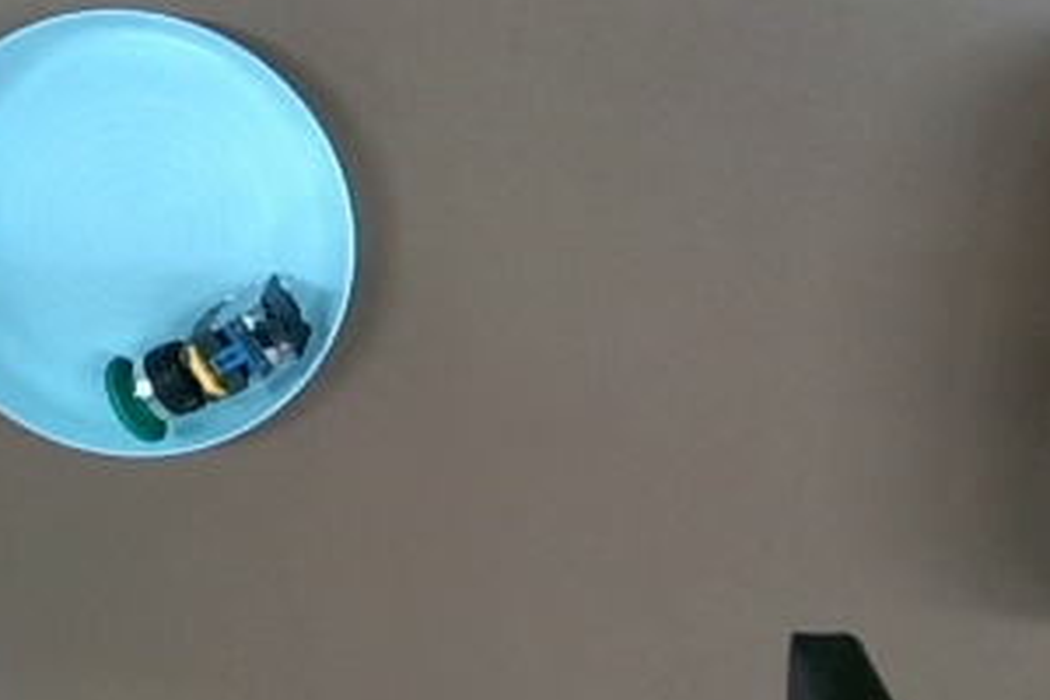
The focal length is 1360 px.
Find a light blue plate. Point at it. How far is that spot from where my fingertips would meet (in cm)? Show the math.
Where the fingertips would meet: at (398, 668), depth ≈ 16.4 cm
Light blue plate: at (117, 166), depth ≈ 55.4 cm
Forward = object depth - fingertip depth = 55.4 - 16.4 = 39.0 cm
Right of the fingertips ≈ -13.9 cm
Down from the fingertips ≈ -5.8 cm
Straight-line distance = √(forward² + right² + down²) = √(39.0² + (-13.9)² + (-5.8)²) = 41.8 cm
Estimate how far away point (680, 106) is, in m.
0.543
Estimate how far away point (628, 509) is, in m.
0.576
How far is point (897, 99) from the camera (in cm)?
53.9
